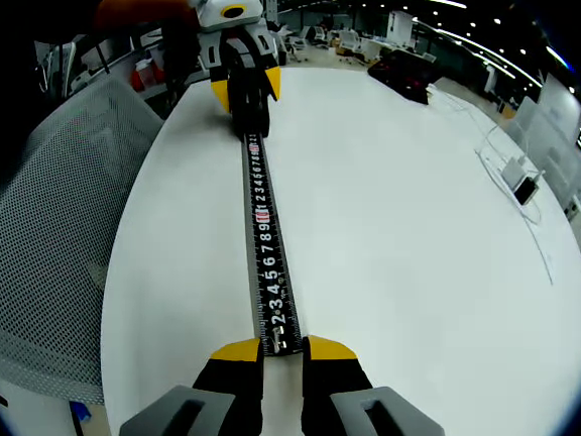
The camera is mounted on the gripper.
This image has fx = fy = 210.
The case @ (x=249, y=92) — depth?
The camera is 23.0 centimeters from the case @ (x=249, y=92).
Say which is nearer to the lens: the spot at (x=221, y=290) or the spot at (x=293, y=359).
The closer one is the spot at (x=293, y=359).
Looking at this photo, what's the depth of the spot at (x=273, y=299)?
Depth: 12.6 centimeters.
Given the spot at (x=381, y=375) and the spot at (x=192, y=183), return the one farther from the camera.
It would be the spot at (x=192, y=183).
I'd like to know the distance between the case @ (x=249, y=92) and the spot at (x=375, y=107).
I get 21.6 centimeters.
